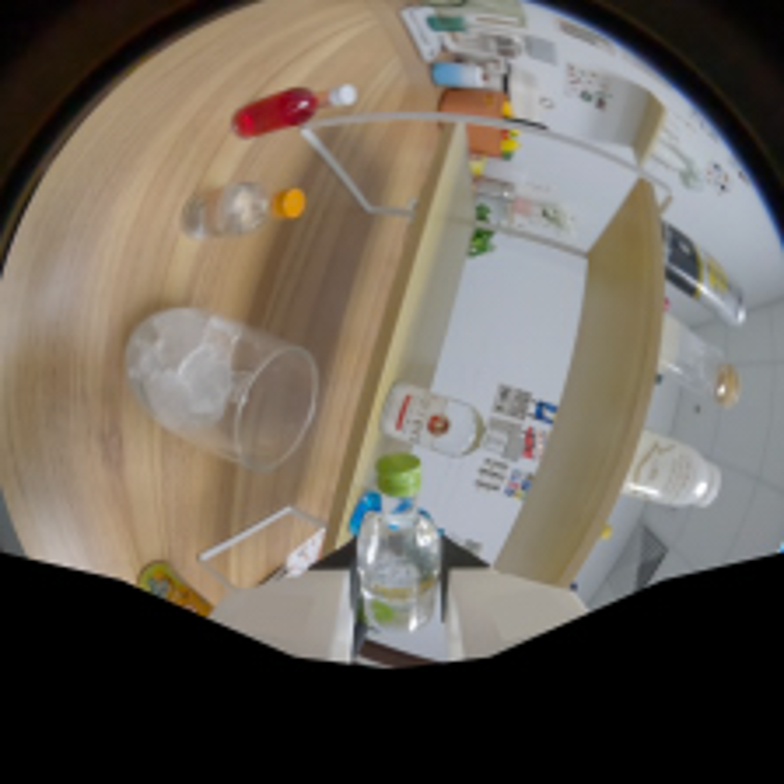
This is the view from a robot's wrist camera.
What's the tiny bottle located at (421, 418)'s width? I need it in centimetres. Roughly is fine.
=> 3
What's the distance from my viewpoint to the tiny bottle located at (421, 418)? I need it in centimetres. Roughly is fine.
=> 20
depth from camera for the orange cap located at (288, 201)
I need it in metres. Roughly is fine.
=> 0.14
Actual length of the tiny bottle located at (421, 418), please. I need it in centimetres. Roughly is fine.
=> 6
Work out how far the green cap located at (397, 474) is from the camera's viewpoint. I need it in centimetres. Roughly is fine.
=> 10
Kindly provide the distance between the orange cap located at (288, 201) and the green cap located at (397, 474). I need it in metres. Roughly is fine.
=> 0.15
